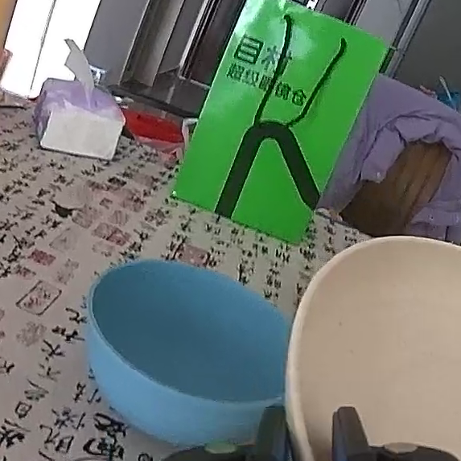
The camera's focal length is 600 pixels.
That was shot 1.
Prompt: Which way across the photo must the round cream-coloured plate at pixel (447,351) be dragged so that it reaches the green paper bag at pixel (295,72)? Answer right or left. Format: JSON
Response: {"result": "left"}

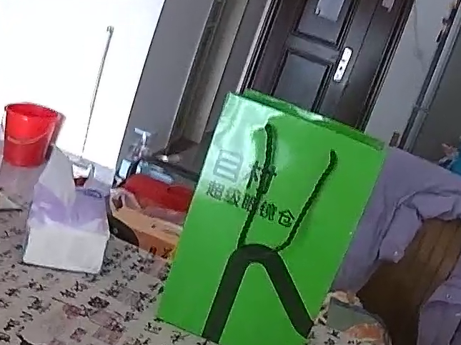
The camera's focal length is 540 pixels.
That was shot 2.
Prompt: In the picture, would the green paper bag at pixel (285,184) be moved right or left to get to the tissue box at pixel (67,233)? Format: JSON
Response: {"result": "left"}

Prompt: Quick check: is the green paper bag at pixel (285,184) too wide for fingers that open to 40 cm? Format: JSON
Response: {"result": false}

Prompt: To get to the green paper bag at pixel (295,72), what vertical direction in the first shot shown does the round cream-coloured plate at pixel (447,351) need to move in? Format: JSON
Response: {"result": "up"}

